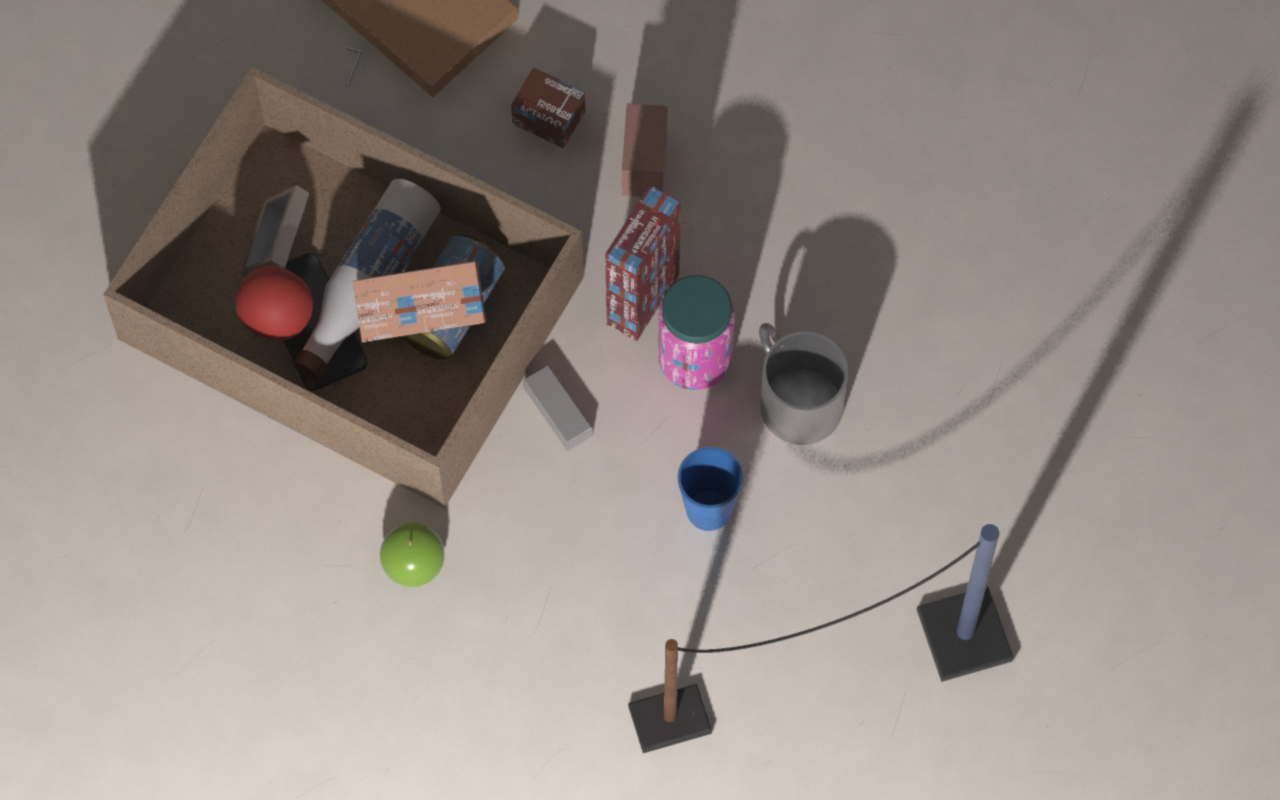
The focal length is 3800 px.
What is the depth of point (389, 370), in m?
4.025
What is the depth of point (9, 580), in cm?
394.1
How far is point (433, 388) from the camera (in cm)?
401.8
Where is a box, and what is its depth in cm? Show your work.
Location: (644, 148)
Edge pixels: (641, 196), (647, 105)
Span in pixels = √((647 - 641)² + (196 - 105)²) = 91 px
True span ≈ 9.9 cm
Depth = focal length · true span / span in pixels = 3800 · 9.9 / 91 = 413.4 cm
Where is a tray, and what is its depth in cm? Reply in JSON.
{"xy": [275, 230], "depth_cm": 405.1}
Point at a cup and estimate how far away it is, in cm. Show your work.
Location: (709, 486)
Edge pixels: (702, 448), (723, 525)
Span in pixels = √((723 - 702)² + (525 - 448)²) = 80 px
True span ≈ 8.4 cm
Depth = focal length · true span / span in pixels = 3800 · 8.4 / 80 = 399.0 cm
